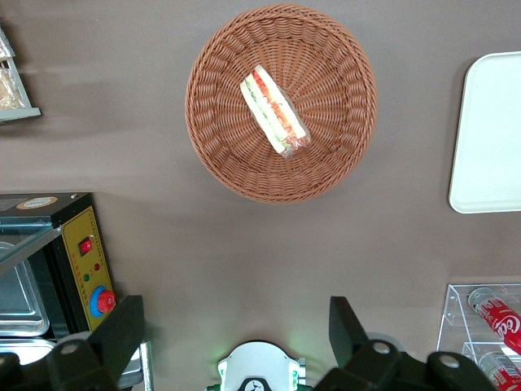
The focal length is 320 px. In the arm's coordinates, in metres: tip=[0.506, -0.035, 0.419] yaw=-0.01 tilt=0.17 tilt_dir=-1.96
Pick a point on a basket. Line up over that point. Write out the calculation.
Basket: at (310, 54)
Spot straight below the gripper: (269, 154)
Error right in the picture ~ 0.064 m
Error up in the picture ~ 0.159 m
Picture right, in the arm's axes = (cos(yaw), sin(yaw)) = (cos(-0.01), sin(-0.01)) = (1.000, -0.010)
Picture up, in the arm's axes = (-sin(yaw), cos(yaw)) = (0.010, 1.000)
Move = error right * picture right + error up * picture up = 0.064 * (1.000, -0.010) + 0.159 * (0.010, 1.000) = (0.066, 0.158) m
New position = tip + move = (0.506, -0.035) + (0.066, 0.158) = (0.572, 0.123) m
Length of the move = sqrt(0.066**2 + 0.158**2) = 0.171 m
Lined up already (within 0.02 m)? 0.171 >= 0.02, so no
